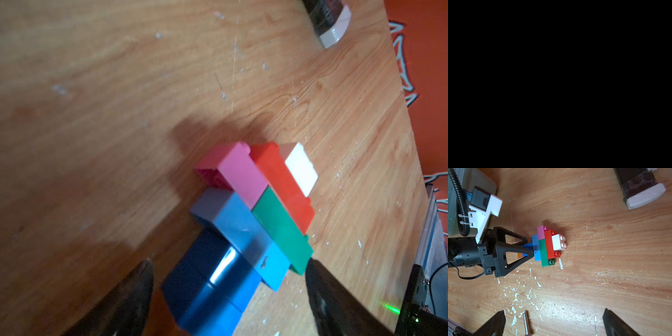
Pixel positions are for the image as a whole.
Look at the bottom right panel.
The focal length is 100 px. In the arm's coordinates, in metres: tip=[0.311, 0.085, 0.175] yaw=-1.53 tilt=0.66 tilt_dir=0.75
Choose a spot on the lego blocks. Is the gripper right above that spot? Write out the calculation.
Lego blocks: pixel (546, 245)
Going straight down, the gripper lands at: (586, 282)
Error right in the image ≈ -0.085 m
Error up in the image ≈ 0.080 m
Image right, in the arm's axes = (cos(yaw), sin(yaw)) = (cos(-1.53), sin(-1.53)) = (0.041, -0.999)
Image up, in the arm's axes = (-sin(yaw), cos(yaw)) = (0.999, 0.041)
Move = error right · image right + error up · image up = -0.085 · (0.041, -0.999) + 0.080 · (0.999, 0.041) = (0.076, 0.088) m
Target = tip + move = (0.311, 0.085) + (0.076, 0.088) = (0.387, 0.173) m
Length of the move = √(0.076² + 0.088²) = 0.116 m
Lined up (within 0.02 m)? 0.116 ≥ 0.02, so no
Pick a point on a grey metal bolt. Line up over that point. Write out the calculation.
Grey metal bolt: pixel (526, 325)
Going straight down, the gripper lands at: (586, 282)
Error right in the image ≈ -0.168 m
Error up in the image ≈ -0.133 m
Image right, in the arm's axes = (cos(yaw), sin(yaw)) = (cos(-1.53), sin(-1.53)) = (0.041, -0.999)
Image up, in the arm's axes = (-sin(yaw), cos(yaw)) = (0.999, 0.041)
Move = error right · image right + error up · image up = -0.168 · (0.041, -0.999) + (-0.133) · (0.999, 0.041) = (-0.140, 0.162) m
Target = tip + move = (0.311, 0.085) + (-0.140, 0.162) = (0.171, 0.247) m
Length of the move = √((-0.140)² + 0.162²) = 0.214 m
Lined up before moving (within 0.02 m)? 0.214 ≥ 0.02, so no
